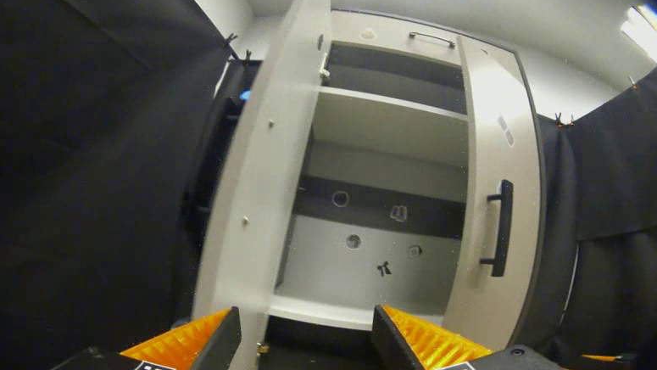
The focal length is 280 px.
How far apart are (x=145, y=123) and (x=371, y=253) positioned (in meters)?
0.916

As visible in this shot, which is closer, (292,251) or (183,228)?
(292,251)

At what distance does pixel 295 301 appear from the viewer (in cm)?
47.5

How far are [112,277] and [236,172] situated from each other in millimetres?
852

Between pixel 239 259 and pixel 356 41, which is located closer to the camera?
pixel 239 259

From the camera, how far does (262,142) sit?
8.20 inches

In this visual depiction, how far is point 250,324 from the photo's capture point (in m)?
0.261

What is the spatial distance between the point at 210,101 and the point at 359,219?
108.3cm

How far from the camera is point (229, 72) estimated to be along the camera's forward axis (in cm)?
136.1

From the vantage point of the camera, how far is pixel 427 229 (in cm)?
66.5

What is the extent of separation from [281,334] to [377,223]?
41.6 centimetres

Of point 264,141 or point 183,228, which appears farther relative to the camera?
point 183,228

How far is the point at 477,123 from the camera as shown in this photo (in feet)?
1.110

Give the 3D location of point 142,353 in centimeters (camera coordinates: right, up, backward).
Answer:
(-7.6, -8.1, -7.0)

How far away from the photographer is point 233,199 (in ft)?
0.549

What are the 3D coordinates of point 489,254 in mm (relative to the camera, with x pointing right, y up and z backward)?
(219, -104, -305)

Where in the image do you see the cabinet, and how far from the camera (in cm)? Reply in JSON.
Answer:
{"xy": [378, 161], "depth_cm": 70.4}

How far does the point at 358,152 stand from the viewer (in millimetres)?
709
